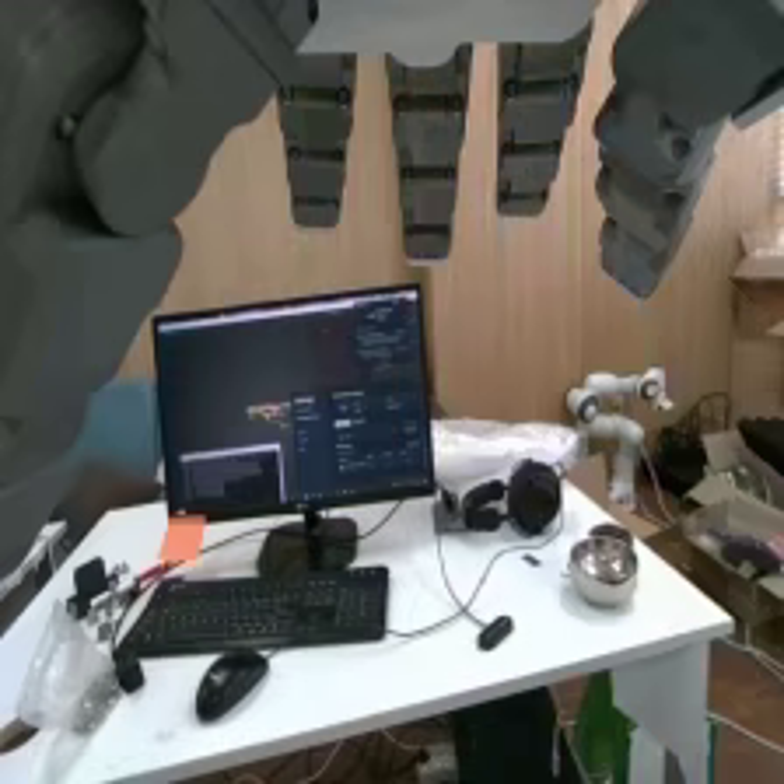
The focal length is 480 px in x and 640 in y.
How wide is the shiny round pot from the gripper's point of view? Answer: roughly 10.1cm
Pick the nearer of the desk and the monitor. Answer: the desk
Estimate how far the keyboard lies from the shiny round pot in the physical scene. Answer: roughly 57.0cm
